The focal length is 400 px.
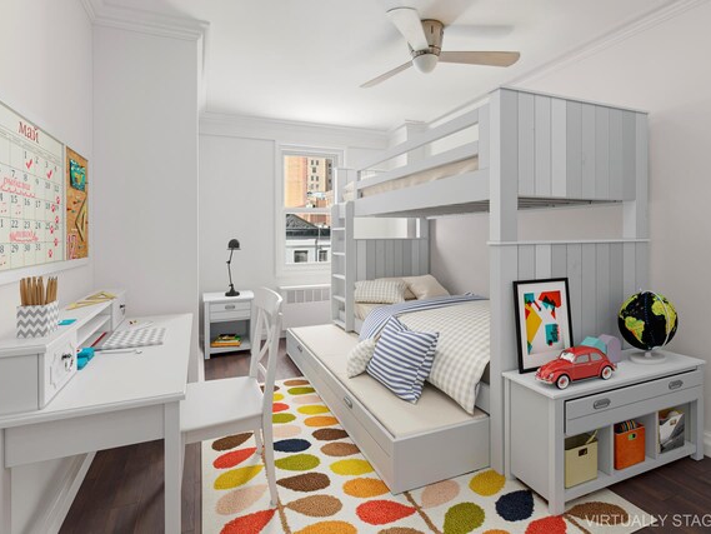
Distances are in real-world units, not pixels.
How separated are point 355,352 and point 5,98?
6.73ft

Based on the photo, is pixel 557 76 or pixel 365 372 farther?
pixel 557 76

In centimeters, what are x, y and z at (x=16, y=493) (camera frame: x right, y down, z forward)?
(-117, 78, 135)

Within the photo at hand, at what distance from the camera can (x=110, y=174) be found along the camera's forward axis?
2461mm

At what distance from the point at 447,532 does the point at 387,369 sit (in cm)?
87

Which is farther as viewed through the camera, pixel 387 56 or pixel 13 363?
pixel 387 56

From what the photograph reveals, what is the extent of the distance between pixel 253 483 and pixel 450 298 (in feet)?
7.01

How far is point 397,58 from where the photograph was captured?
3.21m

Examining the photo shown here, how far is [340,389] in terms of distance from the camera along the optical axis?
2.46 m

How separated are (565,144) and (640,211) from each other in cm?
72

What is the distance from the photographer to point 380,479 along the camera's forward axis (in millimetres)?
1946

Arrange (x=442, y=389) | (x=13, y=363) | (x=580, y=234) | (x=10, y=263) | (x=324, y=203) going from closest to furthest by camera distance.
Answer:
(x=13, y=363) < (x=10, y=263) < (x=442, y=389) < (x=580, y=234) < (x=324, y=203)

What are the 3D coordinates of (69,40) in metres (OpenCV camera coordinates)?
(-1.47, -1.16, 2.01)

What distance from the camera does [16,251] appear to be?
4.61 ft

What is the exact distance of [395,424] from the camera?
1898 millimetres

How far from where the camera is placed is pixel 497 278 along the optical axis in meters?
1.92

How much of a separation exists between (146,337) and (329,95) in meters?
2.96

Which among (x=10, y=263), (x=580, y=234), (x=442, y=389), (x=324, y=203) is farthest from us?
(x=324, y=203)

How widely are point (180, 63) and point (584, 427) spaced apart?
10.1ft

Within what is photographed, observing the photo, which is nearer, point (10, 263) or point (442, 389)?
point (10, 263)

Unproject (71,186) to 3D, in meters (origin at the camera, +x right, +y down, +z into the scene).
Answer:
(-1.44, -0.41, 1.99)

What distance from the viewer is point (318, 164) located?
5.16m

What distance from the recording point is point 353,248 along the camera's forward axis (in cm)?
381
